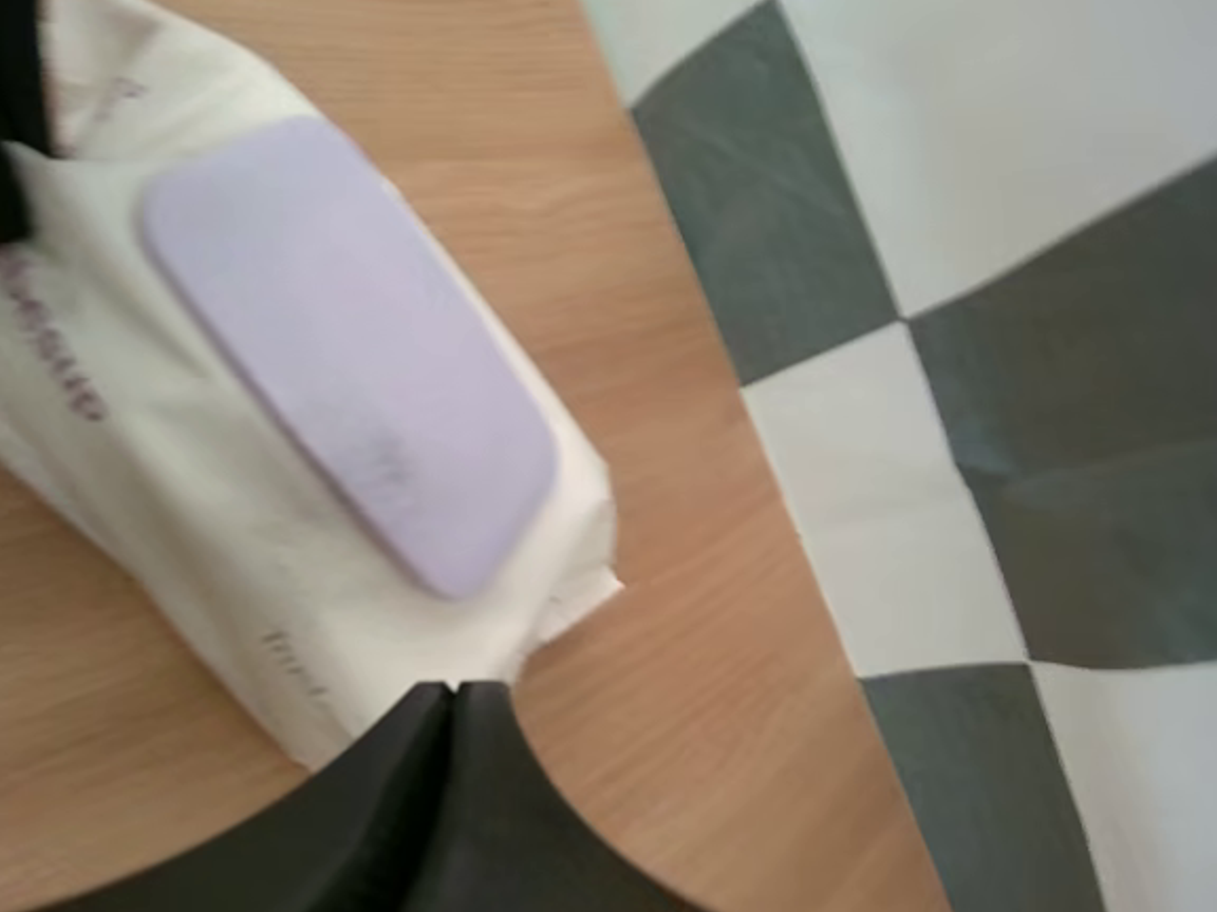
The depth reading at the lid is 19 centimeters.
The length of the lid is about 12 centimeters.
